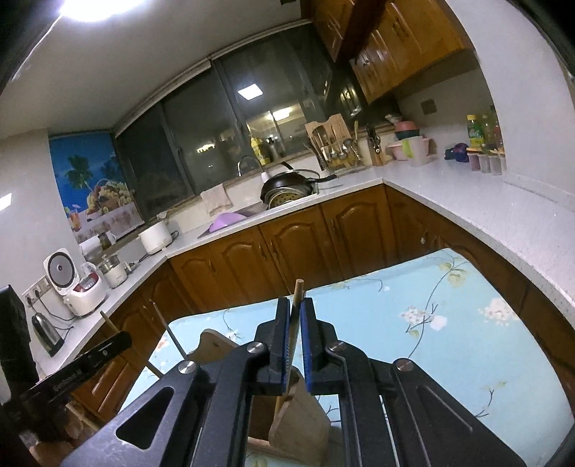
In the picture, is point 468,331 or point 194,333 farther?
point 194,333

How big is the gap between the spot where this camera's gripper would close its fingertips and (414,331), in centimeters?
26.0

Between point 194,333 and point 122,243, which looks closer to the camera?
point 194,333

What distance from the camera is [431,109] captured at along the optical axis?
0.998 meters

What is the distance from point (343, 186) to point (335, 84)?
1044mm

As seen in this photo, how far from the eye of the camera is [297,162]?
4.976 feet

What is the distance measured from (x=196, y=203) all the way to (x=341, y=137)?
127.7 cm

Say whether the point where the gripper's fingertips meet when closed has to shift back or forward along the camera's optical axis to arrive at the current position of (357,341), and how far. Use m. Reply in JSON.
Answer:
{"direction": "forward", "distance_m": 0.188}

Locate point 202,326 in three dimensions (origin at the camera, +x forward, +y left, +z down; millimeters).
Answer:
(509, 229, 203)

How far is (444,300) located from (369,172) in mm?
1106

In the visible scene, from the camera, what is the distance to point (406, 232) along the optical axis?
0.931 meters

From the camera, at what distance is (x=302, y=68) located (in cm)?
137.4

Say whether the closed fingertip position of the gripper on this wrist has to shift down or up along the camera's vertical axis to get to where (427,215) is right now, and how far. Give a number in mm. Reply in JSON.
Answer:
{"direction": "up", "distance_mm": 139}

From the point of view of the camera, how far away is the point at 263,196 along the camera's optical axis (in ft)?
4.206

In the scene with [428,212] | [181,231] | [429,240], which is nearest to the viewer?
[428,212]

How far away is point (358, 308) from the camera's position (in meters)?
0.383

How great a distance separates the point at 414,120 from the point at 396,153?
0.379 metres

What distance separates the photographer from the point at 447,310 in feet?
0.927

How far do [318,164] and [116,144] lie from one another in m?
2.148

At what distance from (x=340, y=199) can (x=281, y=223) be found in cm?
33.4

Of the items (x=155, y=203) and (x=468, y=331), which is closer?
(x=468, y=331)

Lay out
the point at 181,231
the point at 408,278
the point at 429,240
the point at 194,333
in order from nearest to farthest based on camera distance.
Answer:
1. the point at 408,278
2. the point at 194,333
3. the point at 429,240
4. the point at 181,231

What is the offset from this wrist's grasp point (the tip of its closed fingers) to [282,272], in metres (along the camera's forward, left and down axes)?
(1.171, 0.059, 0.118)

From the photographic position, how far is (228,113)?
1576 mm

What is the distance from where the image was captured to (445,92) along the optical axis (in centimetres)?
76.8

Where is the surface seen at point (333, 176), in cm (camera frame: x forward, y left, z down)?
(112.2, -22.0, -37.3)

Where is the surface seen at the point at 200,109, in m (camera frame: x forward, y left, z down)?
(1.567, 0.811, -1.217)
